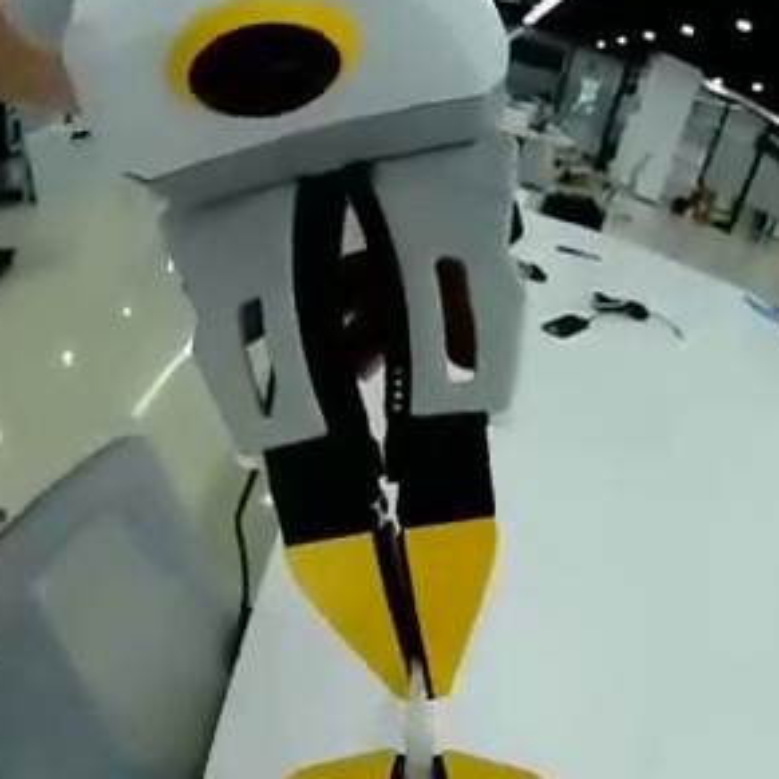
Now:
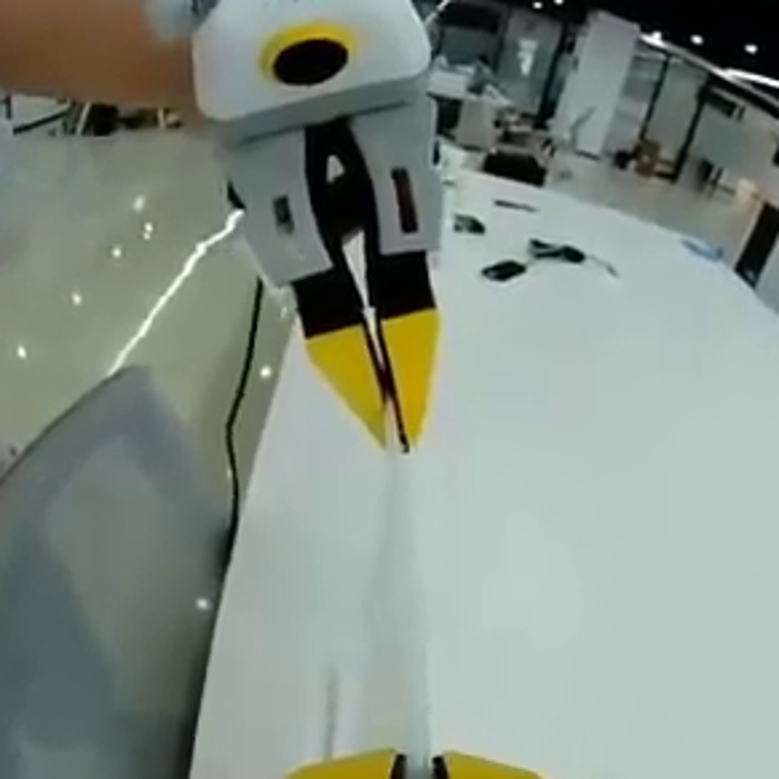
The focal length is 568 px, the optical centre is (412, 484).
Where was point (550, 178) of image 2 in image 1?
[608, 221]
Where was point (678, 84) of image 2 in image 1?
[737, 131]
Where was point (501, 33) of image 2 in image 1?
[564, 71]
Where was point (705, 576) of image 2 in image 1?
[760, 690]
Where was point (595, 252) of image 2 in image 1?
[659, 310]
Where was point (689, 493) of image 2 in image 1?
[749, 592]
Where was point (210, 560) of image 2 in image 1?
[216, 651]
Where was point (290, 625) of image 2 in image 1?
[300, 736]
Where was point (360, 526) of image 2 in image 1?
hidden
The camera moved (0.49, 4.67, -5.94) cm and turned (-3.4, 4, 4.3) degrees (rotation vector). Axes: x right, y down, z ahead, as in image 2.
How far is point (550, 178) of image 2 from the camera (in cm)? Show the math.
Match in image 1: (608, 221)
Lens distortion: too large to triangulate
Estimated depth ≈ 436.5 cm
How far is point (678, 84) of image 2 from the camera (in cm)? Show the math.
Match in image 1: (737, 131)
Lens distortion: too large to triangulate
Estimated depth ≈ 460.0 cm
